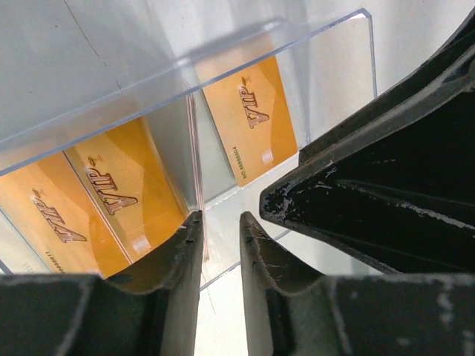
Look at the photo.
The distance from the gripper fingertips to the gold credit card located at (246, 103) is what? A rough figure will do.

Around 86 mm, I'd say.

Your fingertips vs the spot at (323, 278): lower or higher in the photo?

In the photo, the fingertips appear higher than the spot at (323, 278).

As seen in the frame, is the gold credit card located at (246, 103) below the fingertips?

No.

